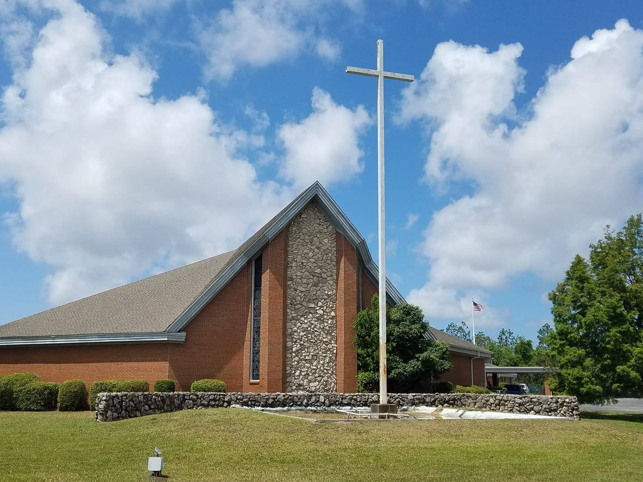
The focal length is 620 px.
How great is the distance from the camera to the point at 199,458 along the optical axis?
44.3 ft

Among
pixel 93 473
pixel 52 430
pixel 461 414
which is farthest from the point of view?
pixel 461 414

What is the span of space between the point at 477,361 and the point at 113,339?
25280 millimetres

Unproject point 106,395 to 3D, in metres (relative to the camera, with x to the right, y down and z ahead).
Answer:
(-6.77, 4.86, 19.62)

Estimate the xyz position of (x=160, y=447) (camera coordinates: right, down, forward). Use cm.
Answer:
(-375, 483, 1459)

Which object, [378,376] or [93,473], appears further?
[378,376]

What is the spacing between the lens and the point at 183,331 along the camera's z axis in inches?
1067

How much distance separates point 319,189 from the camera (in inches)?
1188

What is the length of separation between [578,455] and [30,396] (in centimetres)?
2099

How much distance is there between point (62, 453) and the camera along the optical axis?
45.6 feet

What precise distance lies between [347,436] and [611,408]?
35041 mm

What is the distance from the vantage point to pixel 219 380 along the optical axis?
2728 cm

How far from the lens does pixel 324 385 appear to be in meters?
29.2

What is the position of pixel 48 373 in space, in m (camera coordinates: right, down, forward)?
(-12.49, 6.06, 28.56)

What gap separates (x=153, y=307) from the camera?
29.7 m

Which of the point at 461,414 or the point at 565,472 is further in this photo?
the point at 461,414

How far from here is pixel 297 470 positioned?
12.4 meters

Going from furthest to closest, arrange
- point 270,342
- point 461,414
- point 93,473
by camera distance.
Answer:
point 270,342 > point 461,414 > point 93,473

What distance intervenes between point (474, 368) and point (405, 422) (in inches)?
932

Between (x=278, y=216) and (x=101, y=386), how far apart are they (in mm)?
10728

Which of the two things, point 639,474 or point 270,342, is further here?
point 270,342

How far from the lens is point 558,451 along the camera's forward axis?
50.6ft

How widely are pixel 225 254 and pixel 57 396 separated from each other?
42.0 feet
